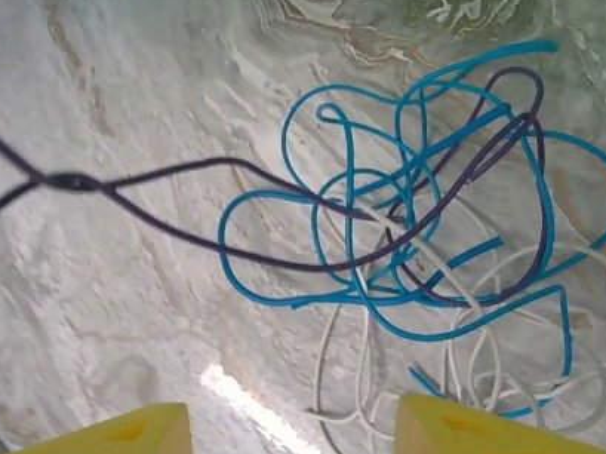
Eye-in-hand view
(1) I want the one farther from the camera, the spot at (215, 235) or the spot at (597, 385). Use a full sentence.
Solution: Depth comparison of the spot at (215, 235) and the spot at (597, 385): the farther is the spot at (215, 235).
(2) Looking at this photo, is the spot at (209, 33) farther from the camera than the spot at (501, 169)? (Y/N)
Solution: Y.
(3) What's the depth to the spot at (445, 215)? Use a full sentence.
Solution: Looking through the camera, the spot at (445, 215) is about 21.5 centimeters away.
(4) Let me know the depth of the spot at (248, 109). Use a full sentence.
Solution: From the lens, the spot at (248, 109) is about 26.2 centimeters away.
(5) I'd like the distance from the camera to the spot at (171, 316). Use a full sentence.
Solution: The spot at (171, 316) lies at roughly 26.3 centimeters from the camera.
